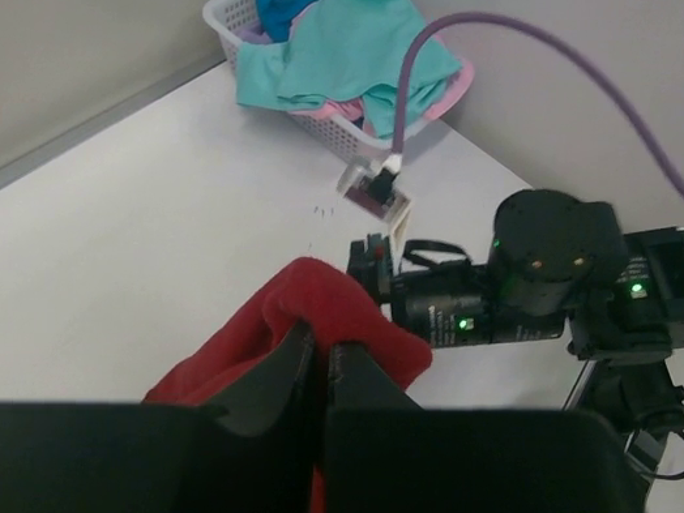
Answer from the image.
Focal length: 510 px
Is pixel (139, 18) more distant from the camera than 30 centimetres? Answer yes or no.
yes
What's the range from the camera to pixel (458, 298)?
It's 33.5 centimetres away.
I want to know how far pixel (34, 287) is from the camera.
It's 57.1 centimetres away.
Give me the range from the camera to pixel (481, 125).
84.4 centimetres or so.
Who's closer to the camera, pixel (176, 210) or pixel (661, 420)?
Pixel (661, 420) is closest.
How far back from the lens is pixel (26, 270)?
Pixel (26, 270) sits about 57.9 centimetres away.
